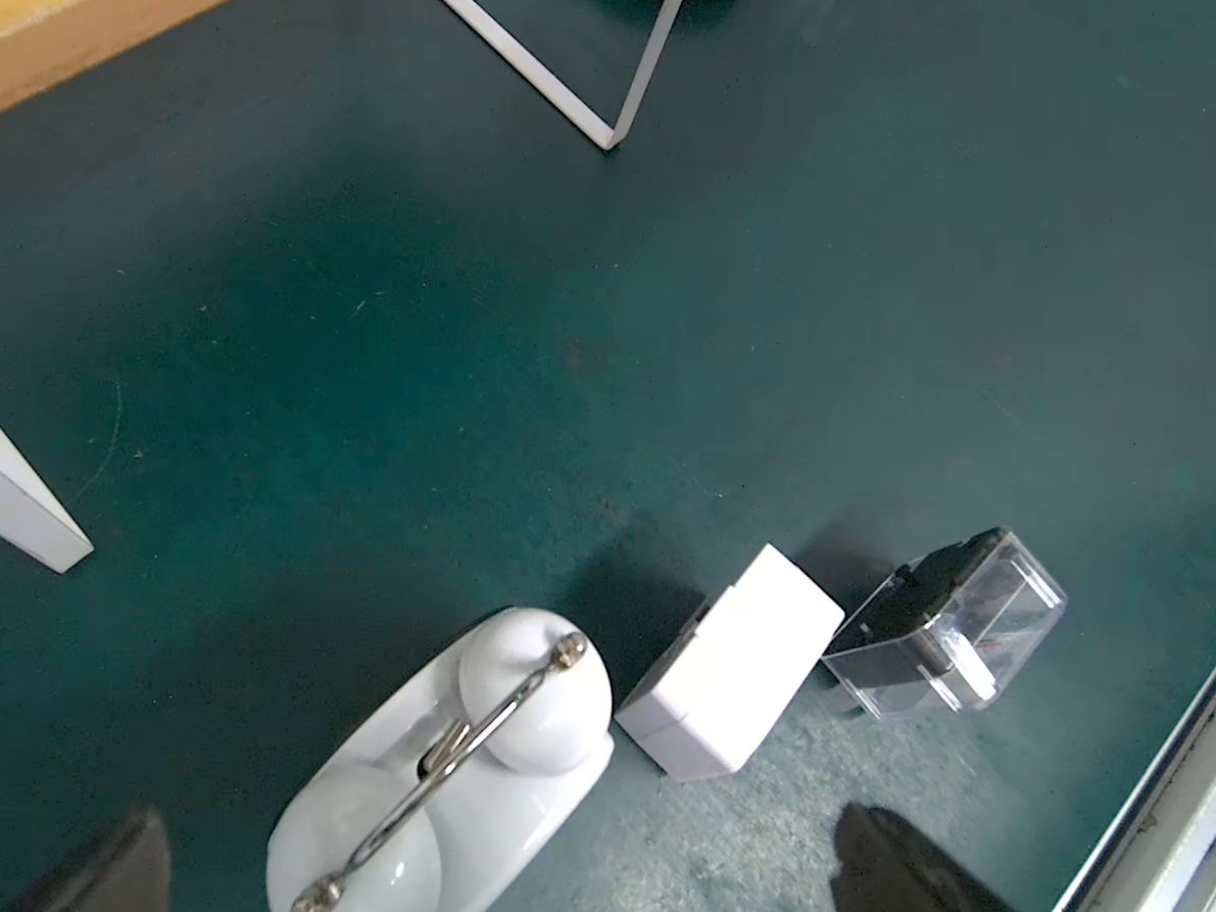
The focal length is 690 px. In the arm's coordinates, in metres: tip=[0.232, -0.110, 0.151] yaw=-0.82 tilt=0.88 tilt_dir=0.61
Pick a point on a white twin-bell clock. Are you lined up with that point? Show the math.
White twin-bell clock: pixel (443, 797)
Where the gripper would land if lowered straight down: (470, 821)
Error right in the picture ~ -0.005 m
Error up in the picture ~ 0.005 m
Picture right, in the arm's axes = (cos(yaw), sin(yaw)) = (cos(-0.82), sin(-0.82)) = (0.682, -0.731)
Picture up, in the arm's axes = (-sin(yaw), cos(yaw)) = (0.731, 0.682)
Move = error right * picture right + error up * picture up = -0.005 * (0.682, -0.731) + 0.005 * (0.731, 0.682) = (0.000, 0.007) m
Goal = tip + move = (0.232, -0.110) + (0.000, 0.007) = (0.232, -0.103) m
Distance to move = sqrt(0.000**2 + 0.007**2) = 0.007 m
Lined up (within 0.02 m)? 0.007 < 0.02, so yes
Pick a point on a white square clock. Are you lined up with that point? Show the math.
White square clock: pixel (731, 680)
Where the gripper would land if lowered straight down: (470, 821)
Error right in the picture ~ 0.077 m
Error up in the picture ~ 0.032 m
Picture right, in the arm's axes = (cos(yaw), sin(yaw)) = (cos(-0.82), sin(-0.82)) = (0.682, -0.731)
Picture up, in the arm's axes = (-sin(yaw), cos(yaw)) = (0.731, 0.682)
Move = error right * picture right + error up * picture up = 0.077 * (0.682, -0.731) + 0.032 * (0.731, 0.682) = (0.076, -0.034) m
Goal = tip + move = (0.232, -0.110) + (0.076, -0.034) = (0.308, -0.144) m
Distance to move = sqrt(0.076**2 + (-0.034)**2) = 0.083 m
Lined up (within 0.02 m)? 0.083 >= 0.02, so no
